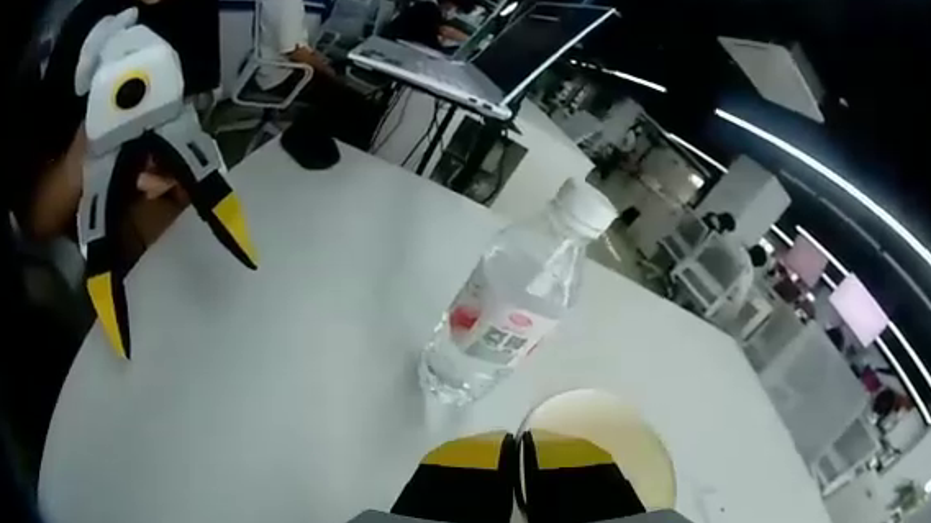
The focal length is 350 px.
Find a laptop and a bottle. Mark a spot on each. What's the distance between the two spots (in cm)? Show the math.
Laptop: at (485, 82), depth ≈ 53.9 cm
Bottle: at (522, 286), depth ≈ 18.1 cm
Offset across the image ≈ 34.7 cm
Depth offset = 53.9 - 18.1 = 35.8 cm
Straight-line distance = √(offset across the image² + depth offset²) = √(34.7² + 35.8²) = 49.9 cm
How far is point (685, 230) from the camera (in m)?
3.18
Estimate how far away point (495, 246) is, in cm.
19.6
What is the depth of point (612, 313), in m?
0.52
